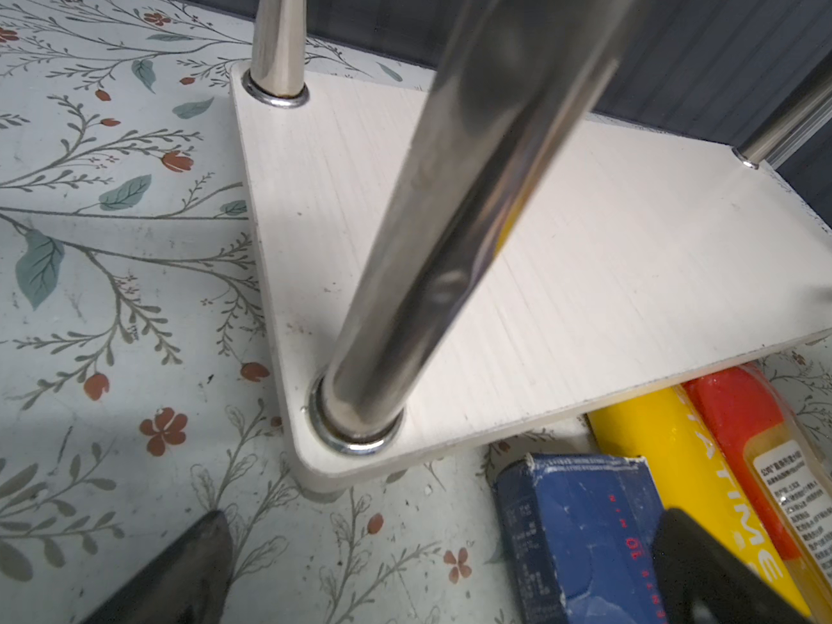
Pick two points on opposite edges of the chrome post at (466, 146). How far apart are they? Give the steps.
Physical size ≈ 2.1 cm
Edge pixels: (420, 118), (535, 189)
Size in the image = √((535 − 420)² + (189 − 118)²) = 135 px
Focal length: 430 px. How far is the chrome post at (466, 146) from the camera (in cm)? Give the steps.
Distance from the camera = focal length × physical size ÷ size in the image = 430 × 2.1 ÷ 135 = 6.7 cm
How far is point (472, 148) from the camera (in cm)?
6.0
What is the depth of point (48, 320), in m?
0.176
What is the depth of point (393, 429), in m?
0.133
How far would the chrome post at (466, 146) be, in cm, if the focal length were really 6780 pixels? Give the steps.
Distance from the camera = focal length × physical size ÷ size in the image = 6780 × 2.1 ÷ 135 = 105.5 cm
